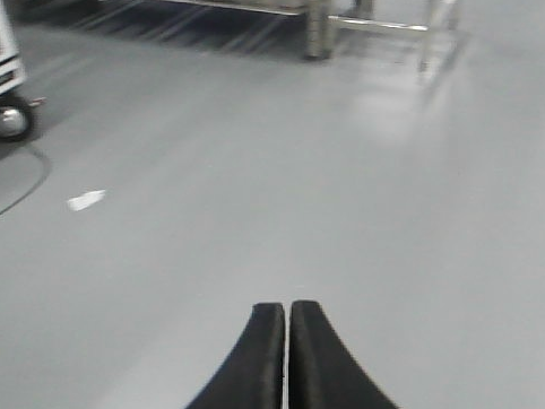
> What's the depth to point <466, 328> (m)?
1.37
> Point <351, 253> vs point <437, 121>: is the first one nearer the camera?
yes
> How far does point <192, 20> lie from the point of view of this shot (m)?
3.29
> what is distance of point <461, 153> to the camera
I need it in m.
2.00
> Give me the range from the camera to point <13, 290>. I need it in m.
1.58
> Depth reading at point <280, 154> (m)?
2.07
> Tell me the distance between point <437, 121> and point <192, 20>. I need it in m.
1.74
